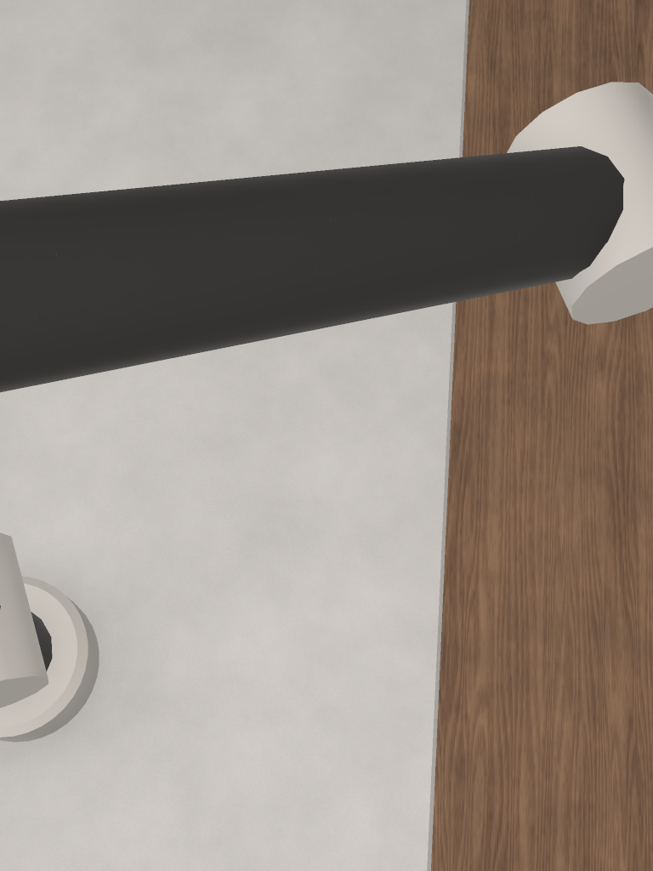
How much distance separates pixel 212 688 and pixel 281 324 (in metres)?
0.296

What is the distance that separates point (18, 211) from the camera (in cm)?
24.9

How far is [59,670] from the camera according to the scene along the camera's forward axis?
0.512 metres

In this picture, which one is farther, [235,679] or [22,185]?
[22,185]

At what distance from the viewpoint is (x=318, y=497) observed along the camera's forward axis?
57.5 cm

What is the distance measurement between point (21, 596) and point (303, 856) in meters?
0.182

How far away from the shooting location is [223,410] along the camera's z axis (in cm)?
59.1

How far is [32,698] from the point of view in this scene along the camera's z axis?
50.8cm

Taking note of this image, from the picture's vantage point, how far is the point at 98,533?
56.9 cm

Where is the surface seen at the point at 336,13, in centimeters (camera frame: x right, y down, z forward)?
(0.6, -25.3, 67.6)

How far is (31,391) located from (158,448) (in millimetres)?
75

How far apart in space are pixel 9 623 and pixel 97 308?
223 mm

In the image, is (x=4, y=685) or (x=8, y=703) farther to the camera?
(x=8, y=703)

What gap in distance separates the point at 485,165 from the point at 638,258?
0.062 m

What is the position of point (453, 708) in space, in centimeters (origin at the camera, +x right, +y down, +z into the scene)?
(15.2, 32.8, 135.5)

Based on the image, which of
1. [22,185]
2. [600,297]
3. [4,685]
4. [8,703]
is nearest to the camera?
[600,297]

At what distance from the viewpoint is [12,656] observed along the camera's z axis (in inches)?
16.98

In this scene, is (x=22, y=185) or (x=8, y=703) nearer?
(x=8, y=703)

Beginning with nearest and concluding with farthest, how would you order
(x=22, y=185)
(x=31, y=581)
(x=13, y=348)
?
(x=13, y=348) < (x=31, y=581) < (x=22, y=185)

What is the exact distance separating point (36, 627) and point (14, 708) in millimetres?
45

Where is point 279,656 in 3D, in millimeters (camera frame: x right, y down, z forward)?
(-23, 107, 548)

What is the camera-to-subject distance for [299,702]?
54.1 cm

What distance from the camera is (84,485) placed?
0.578 metres
